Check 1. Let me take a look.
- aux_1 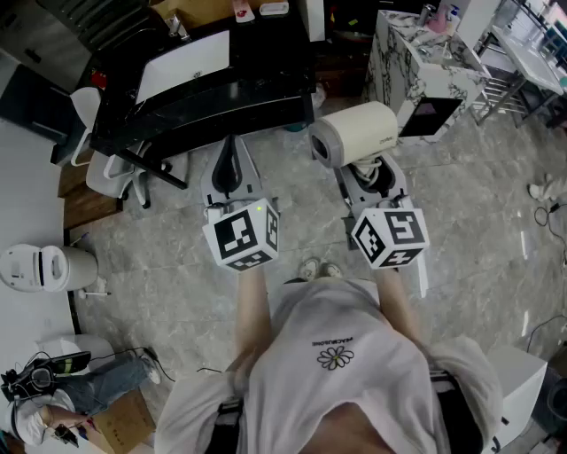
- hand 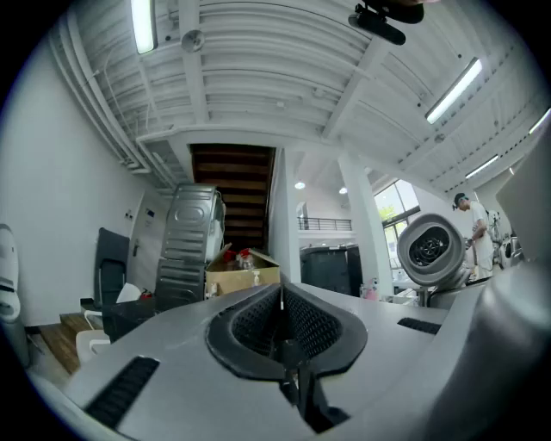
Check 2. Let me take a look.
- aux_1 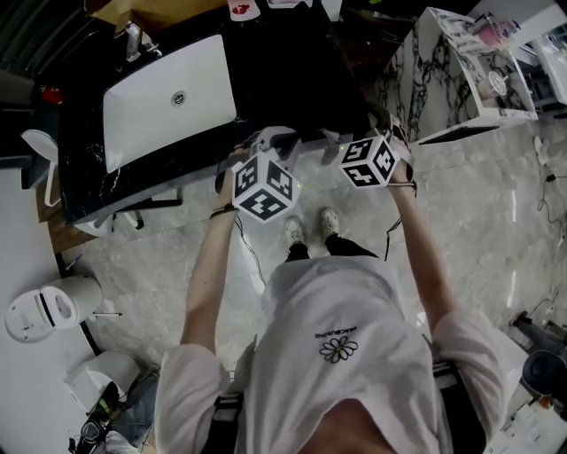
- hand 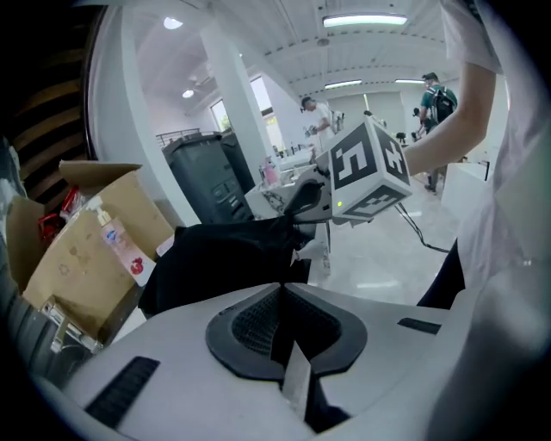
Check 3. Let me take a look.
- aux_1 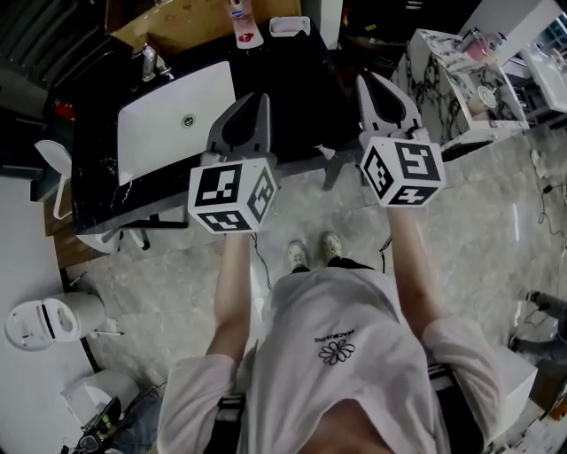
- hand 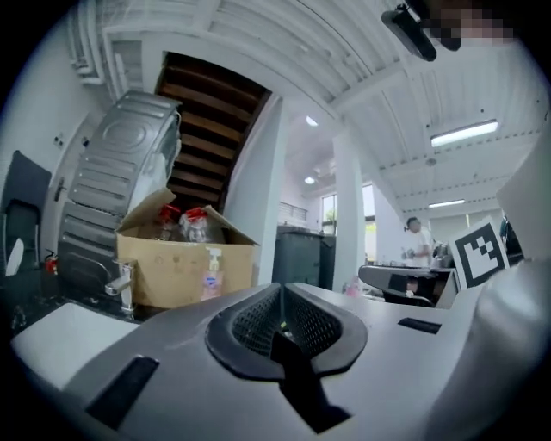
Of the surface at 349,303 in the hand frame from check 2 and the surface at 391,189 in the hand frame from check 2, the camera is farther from the surface at 391,189 in the hand frame from check 2.
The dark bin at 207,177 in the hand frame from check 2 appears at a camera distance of 0.90 metres.
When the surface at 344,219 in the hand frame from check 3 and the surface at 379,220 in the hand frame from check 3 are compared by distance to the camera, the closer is the surface at 344,219 in the hand frame from check 3.
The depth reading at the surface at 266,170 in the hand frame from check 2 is 0.95 metres.
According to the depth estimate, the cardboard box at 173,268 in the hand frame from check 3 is 0.36 metres from the camera.
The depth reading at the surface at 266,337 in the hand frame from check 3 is 0.08 metres.
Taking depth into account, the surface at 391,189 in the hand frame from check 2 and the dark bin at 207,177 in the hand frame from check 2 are 1.08 metres apart.
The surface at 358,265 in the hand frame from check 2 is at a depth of 0.96 metres.
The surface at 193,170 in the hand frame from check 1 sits 1.78 metres from the camera.
